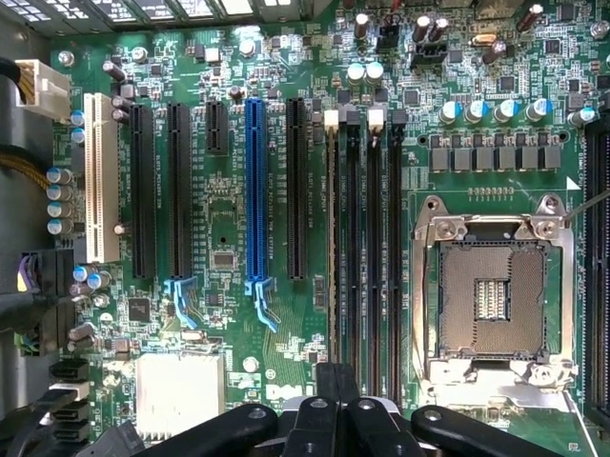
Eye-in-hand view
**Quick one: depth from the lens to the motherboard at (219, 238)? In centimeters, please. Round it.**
20 cm

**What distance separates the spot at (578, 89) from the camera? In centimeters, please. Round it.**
18 cm

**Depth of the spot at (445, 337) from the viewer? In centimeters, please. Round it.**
19 cm

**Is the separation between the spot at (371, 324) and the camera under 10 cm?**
no

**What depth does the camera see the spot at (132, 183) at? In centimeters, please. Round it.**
19 cm

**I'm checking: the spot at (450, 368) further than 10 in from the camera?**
no

